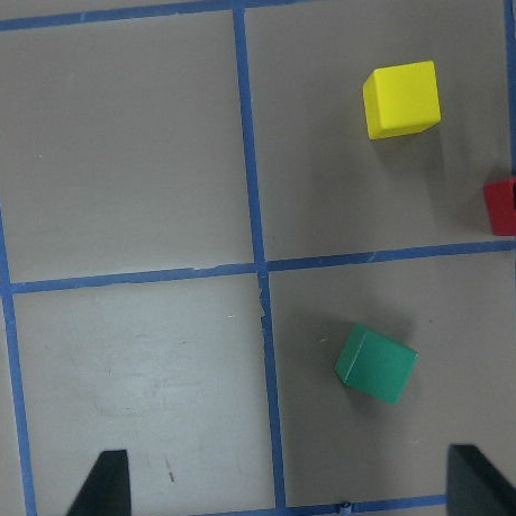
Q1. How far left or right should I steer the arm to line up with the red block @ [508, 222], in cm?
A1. Right by 21.3 cm.

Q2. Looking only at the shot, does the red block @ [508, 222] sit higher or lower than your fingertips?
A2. Higher.

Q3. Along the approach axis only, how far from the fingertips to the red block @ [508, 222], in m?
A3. Approx. 0.299 m.

